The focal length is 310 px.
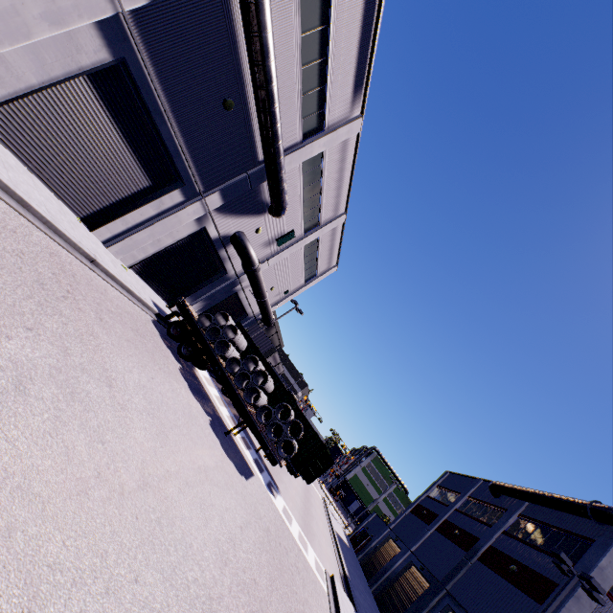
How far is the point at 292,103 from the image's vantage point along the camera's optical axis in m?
14.0

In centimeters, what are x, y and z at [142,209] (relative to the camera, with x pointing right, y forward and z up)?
(-724, 1352, 429)

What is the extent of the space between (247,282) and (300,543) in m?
16.6

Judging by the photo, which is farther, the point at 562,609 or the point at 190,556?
the point at 562,609

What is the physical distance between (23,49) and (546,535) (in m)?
33.5

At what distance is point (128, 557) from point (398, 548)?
37.1 m

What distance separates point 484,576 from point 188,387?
23.2m

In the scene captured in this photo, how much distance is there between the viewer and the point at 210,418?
13516 mm

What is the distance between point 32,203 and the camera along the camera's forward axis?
8547mm

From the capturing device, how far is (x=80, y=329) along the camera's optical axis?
7.31 metres

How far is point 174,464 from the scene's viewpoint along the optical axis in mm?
7547

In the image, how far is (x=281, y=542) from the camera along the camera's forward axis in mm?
11836

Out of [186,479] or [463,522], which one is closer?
[186,479]

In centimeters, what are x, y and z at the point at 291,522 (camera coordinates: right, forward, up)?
(-77, 1580, -1114)

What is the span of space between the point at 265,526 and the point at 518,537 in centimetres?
2044

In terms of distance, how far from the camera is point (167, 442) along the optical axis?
7.92 metres

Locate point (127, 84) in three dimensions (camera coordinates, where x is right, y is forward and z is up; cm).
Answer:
(-588, 1009, 730)

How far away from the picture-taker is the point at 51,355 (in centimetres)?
561

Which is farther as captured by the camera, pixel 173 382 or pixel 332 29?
pixel 332 29

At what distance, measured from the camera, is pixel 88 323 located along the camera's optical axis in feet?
26.0

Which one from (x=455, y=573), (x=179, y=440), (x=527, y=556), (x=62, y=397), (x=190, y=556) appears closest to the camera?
(x=62, y=397)

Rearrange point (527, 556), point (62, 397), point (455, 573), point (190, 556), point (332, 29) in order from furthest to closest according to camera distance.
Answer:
point (455, 573)
point (527, 556)
point (332, 29)
point (190, 556)
point (62, 397)

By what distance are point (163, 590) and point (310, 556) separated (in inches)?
531
